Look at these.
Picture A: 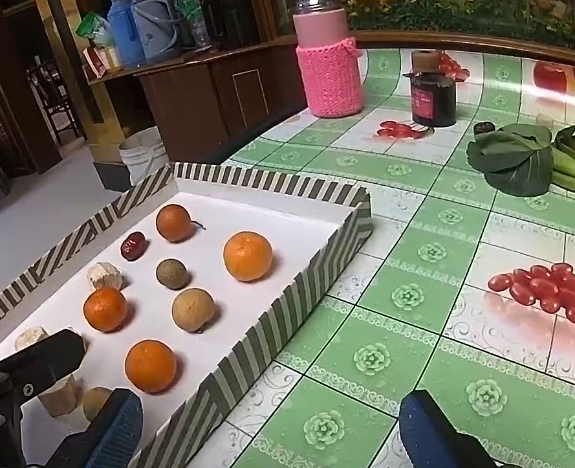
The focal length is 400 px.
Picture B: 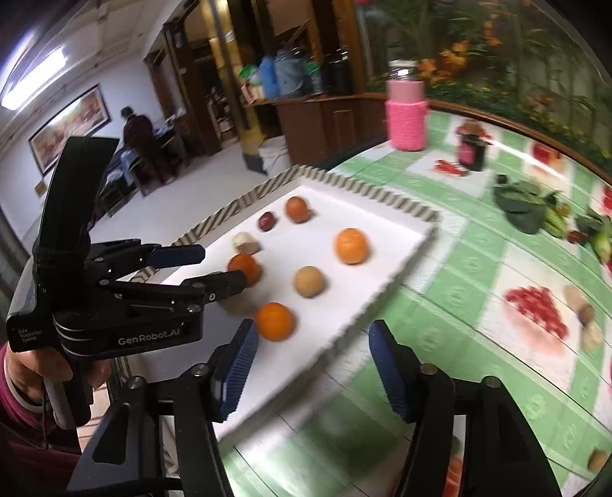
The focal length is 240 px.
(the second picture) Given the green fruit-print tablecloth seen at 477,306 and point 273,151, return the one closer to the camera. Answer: The green fruit-print tablecloth seen at 477,306
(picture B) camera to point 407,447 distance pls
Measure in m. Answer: 0.11 m
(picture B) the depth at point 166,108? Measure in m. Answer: 3.09 m
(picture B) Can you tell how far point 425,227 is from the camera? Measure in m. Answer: 0.22 m
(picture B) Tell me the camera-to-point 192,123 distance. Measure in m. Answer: 2.77 m
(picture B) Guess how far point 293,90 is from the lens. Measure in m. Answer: 1.22 m
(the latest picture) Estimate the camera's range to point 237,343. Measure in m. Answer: 0.09 m
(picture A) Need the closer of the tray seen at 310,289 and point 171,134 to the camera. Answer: The tray seen at 310,289
